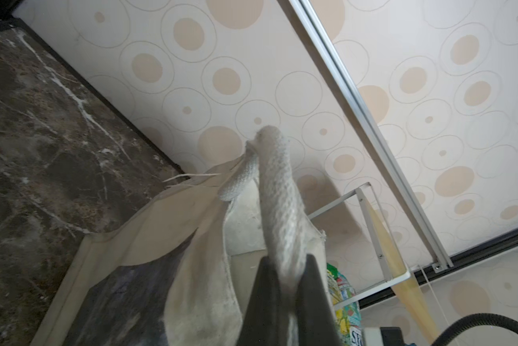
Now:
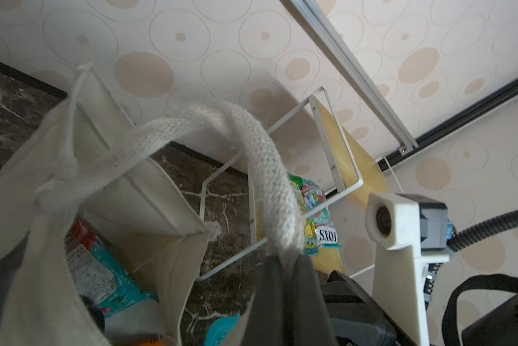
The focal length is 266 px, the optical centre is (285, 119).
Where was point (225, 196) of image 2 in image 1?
hidden
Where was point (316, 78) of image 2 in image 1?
[359, 175]
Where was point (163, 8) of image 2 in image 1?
[252, 98]
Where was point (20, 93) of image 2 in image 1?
[133, 141]
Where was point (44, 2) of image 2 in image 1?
[174, 81]
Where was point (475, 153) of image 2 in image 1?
[516, 286]
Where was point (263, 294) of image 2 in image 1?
on the gripper
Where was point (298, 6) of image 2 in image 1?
[356, 114]
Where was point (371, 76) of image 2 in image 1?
[409, 183]
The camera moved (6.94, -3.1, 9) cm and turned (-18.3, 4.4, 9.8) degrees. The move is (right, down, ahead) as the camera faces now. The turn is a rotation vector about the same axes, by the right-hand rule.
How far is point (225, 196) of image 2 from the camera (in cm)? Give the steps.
Same point in image 1: hidden, so can't triangulate
Depth by eye ≈ 67.6 cm
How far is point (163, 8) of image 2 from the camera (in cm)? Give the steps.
Same point in image 1: (252, 98)
Lens distortion: small, but non-square pixels can throw off triangulation
Depth by eye ≈ 45.2 cm
